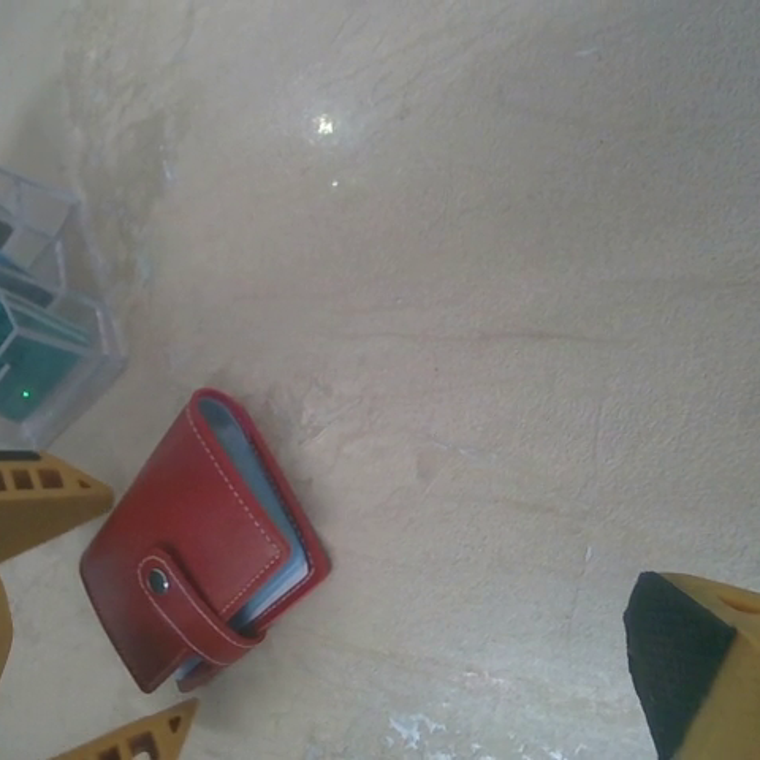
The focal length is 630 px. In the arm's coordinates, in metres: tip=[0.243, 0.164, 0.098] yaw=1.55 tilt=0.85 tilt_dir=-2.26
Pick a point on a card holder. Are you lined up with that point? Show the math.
Card holder: at (189, 570)
Where the gripper would land, going straight down: (547, 513)
Error right in the picture ≈ -0.117 m
Error up in the picture ≈ -0.032 m
Picture right, in the arm's axes = (cos(yaw), sin(yaw)) = (cos(1.55), sin(1.55)) = (0.021, 1.000)
Picture up, in the arm's axes = (-sin(yaw), cos(yaw)) = (-1.000, 0.021)
Move = error right × picture right + error up × picture up = -0.117 × (0.021, 1.000) + (-0.032) × (-1.000, 0.021) = (0.030, -0.118) m
Goal = tip + move = (0.243, 0.164) + (0.030, -0.118) = (0.273, 0.046) m
Distance to move = √(0.030² + (-0.118)²) = 0.122 m
Lined up (within 0.02 m)? 0.122 ≥ 0.02, so no
